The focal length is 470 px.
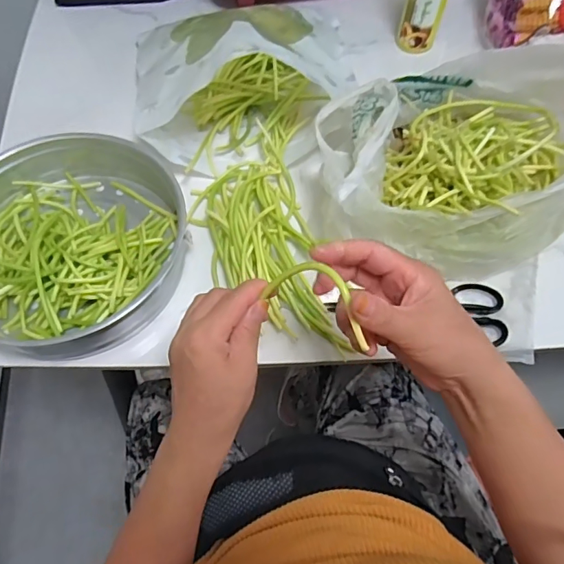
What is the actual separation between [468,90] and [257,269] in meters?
0.31

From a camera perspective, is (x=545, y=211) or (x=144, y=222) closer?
(x=545, y=211)

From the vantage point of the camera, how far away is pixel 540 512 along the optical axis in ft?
1.06

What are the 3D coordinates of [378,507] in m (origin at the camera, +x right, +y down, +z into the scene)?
(0.078, 0.185, 0.378)

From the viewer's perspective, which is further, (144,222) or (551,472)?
(144,222)

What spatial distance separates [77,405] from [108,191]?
79.3 cm

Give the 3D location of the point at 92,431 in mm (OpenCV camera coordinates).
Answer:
(-492, 389, 1153)

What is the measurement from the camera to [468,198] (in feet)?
1.62

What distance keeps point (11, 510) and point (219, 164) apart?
103.8 centimetres

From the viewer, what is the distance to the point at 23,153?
0.50 m

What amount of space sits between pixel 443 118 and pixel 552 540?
0.44 m

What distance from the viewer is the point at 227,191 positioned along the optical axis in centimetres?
56.5

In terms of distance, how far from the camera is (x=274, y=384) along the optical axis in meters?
1.17

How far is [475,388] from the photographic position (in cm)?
31.9

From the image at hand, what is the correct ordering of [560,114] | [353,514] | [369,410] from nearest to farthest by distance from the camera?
[353,514] → [560,114] → [369,410]

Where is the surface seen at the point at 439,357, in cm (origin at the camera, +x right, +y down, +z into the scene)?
(10.2, 5.0, 31.2)

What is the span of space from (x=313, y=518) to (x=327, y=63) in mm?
523

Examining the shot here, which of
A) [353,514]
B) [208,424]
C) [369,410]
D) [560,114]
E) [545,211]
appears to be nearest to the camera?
[208,424]

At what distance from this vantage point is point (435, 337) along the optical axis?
30.9 cm

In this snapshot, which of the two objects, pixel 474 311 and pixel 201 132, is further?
pixel 201 132

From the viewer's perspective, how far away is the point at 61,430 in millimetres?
1138

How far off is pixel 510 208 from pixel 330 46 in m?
0.34

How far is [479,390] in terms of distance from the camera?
1.045ft
